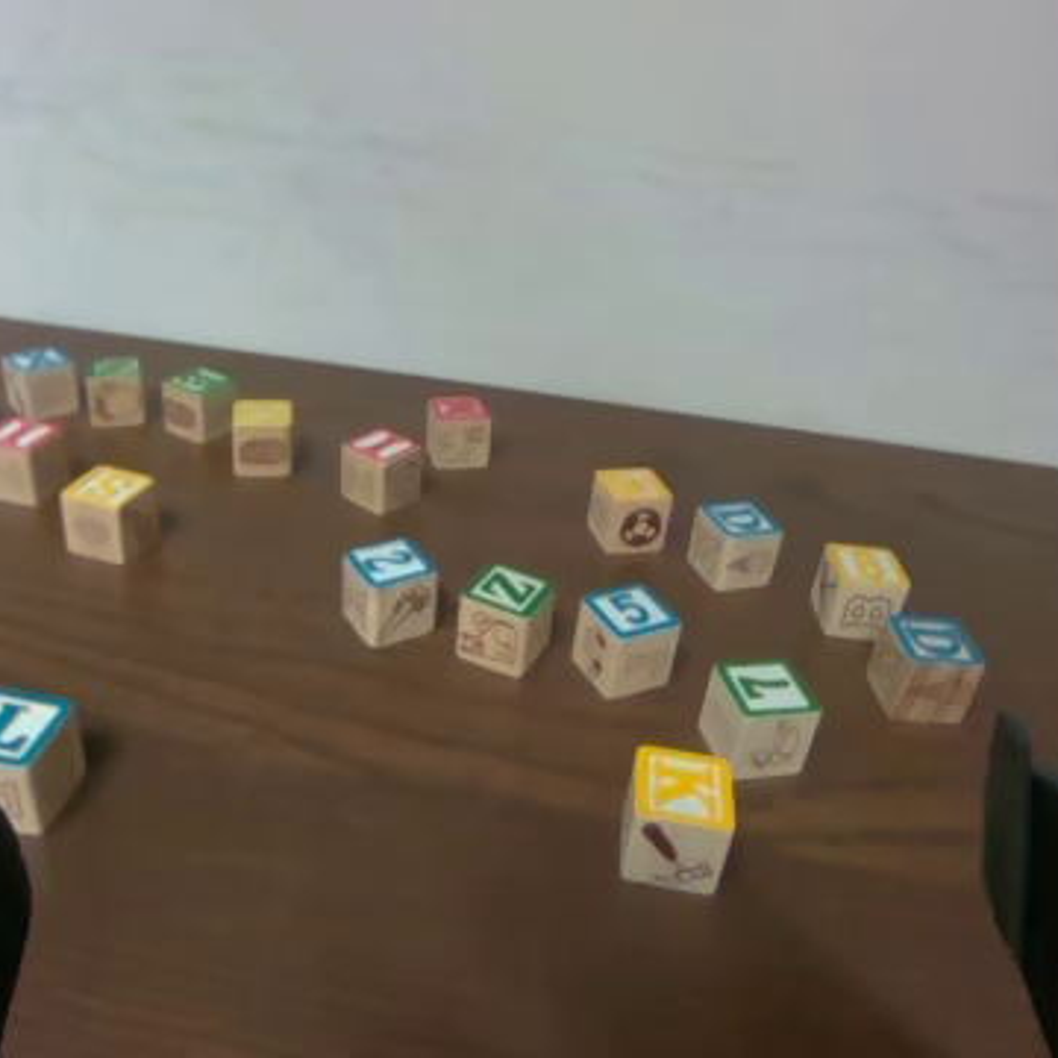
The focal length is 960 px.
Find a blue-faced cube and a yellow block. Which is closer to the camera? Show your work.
Blue-faced cube: pixel (924, 659), depth ≈ 36.2 cm
Yellow block: pixel (683, 780), depth ≈ 29.8 cm
Comparison: 29.8 < 36.2
Closer: yellow block
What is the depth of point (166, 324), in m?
0.65
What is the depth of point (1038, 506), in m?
0.55
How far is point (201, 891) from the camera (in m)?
0.28
